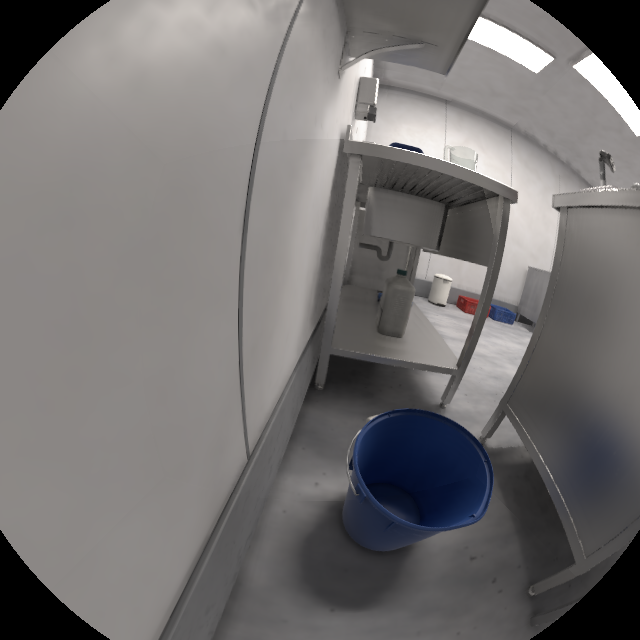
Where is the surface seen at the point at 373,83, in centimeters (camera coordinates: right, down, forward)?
(24.5, -108.2, 63.4)

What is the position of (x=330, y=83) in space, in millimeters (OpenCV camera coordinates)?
(22, -491, 298)

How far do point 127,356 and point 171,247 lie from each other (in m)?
0.06

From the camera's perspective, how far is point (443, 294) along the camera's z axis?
254.9 centimetres

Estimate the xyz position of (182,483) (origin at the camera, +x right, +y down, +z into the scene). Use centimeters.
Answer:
(-11.5, 13.7, 13.4)

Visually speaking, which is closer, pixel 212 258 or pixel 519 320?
pixel 212 258

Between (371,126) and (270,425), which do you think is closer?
(270,425)

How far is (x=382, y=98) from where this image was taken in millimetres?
2068

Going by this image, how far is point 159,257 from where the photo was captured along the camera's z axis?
100 mm

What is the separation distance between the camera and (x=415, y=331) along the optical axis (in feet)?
3.54

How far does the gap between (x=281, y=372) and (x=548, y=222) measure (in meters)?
4.41

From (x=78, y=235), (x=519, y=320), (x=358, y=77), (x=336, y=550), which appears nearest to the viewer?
(x=78, y=235)

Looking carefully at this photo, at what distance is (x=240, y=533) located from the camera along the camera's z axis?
0.25 meters

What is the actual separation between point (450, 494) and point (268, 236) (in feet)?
1.97

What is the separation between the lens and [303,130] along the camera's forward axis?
25.5 cm

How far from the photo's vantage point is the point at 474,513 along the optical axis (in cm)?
21.3

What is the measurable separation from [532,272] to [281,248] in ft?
12.59

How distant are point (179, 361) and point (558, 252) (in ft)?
2.84

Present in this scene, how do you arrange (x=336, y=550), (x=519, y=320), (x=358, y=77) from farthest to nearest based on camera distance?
1. (x=519, y=320)
2. (x=358, y=77)
3. (x=336, y=550)

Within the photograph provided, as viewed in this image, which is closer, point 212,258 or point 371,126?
point 212,258

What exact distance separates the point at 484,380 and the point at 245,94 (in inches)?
58.45

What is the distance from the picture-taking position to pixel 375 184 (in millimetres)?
1012

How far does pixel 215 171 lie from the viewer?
12.3 centimetres
